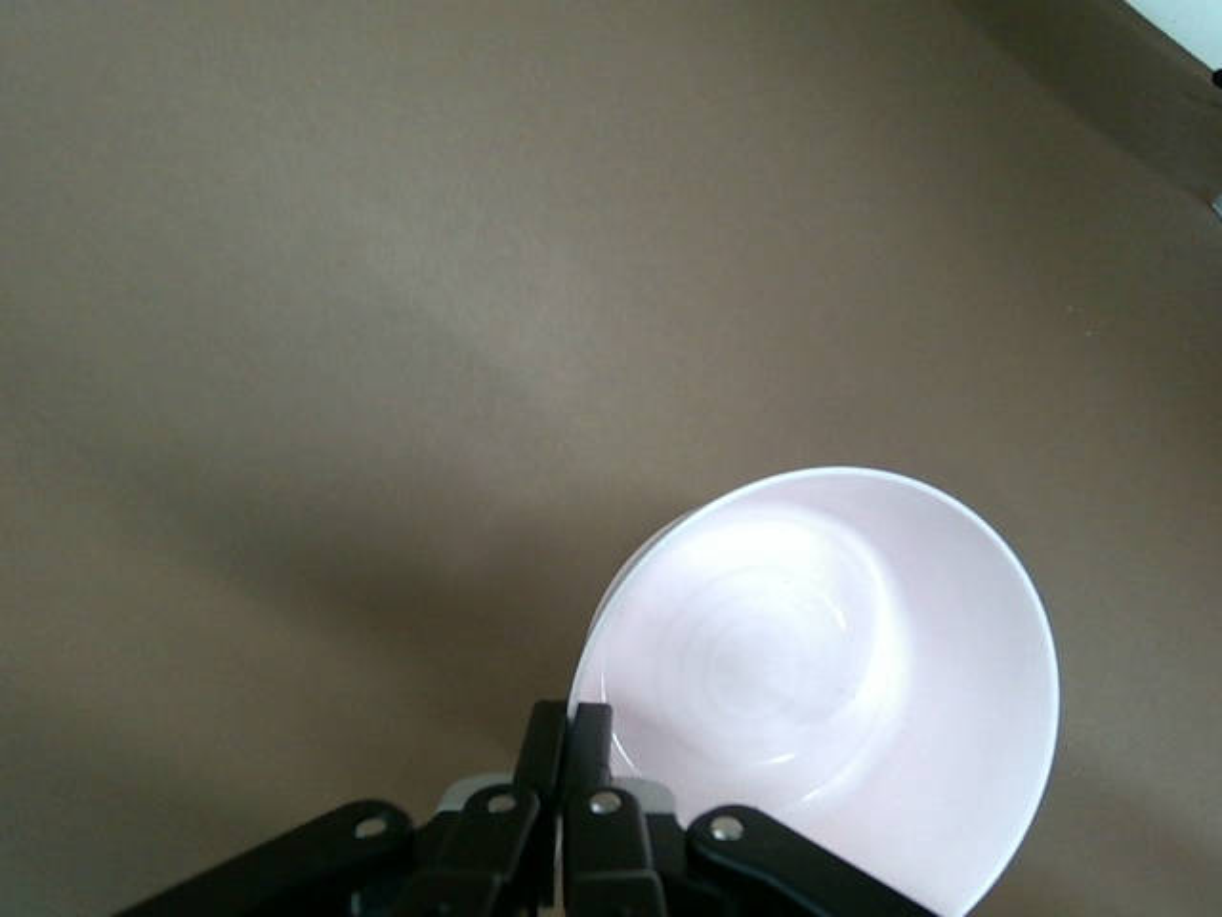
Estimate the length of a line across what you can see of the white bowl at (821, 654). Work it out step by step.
Real span ≈ 10.7 cm
Edge pixels: (612, 585), (1055, 742)
Apparent span = √((1055 − 612)² + (742 − 585)²) = 470 px
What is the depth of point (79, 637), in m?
0.261
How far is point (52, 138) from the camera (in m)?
0.249
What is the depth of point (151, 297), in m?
0.257
